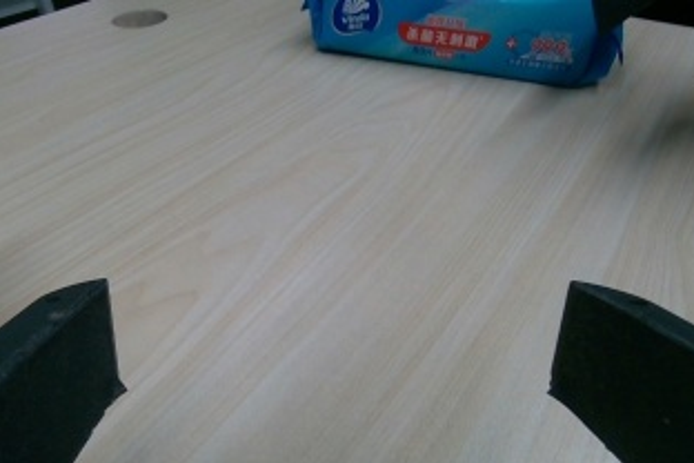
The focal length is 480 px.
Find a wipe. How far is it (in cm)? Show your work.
Location: (519, 38)
Endpoints: (316, 43), (619, 43)
Size in the image = 619 - 316 = 303 px
Real size ≈ 19.7 cm
Depth = focal length * real size / size in the image = 480 * 19.7 / 303 = 31.2 cm
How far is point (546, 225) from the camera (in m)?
0.221
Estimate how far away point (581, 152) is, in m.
0.264
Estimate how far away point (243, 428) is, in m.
0.155
